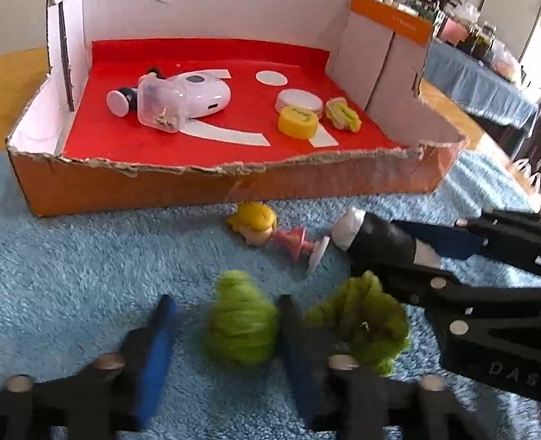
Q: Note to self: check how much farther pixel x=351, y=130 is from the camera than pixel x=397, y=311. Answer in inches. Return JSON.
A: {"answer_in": 4.9}
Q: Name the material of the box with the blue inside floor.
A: The box's floor is red; it looks like cardboard.
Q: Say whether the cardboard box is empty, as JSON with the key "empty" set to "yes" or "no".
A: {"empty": "no"}
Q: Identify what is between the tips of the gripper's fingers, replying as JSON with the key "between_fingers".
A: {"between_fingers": "a blurry green object"}
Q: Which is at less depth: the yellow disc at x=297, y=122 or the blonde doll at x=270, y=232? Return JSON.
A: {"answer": "blonde doll"}
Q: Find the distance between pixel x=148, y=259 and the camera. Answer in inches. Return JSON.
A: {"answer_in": 5.3}
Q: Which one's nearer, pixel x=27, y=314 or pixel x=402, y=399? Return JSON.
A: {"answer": "pixel x=402, y=399"}
